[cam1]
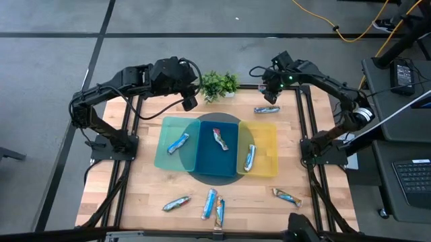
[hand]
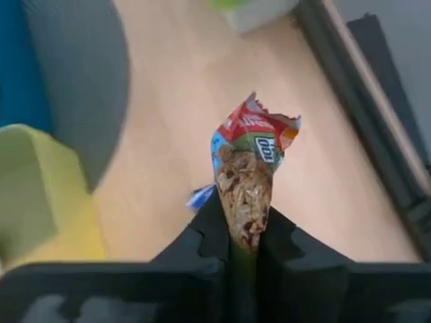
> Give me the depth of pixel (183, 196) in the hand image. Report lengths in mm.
258
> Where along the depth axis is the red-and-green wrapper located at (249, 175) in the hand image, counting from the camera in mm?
79
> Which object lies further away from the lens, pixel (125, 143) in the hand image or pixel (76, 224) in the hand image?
pixel (125, 143) in the hand image
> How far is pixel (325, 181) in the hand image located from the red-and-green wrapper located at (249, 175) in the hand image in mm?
191
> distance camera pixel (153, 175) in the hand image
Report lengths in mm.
262
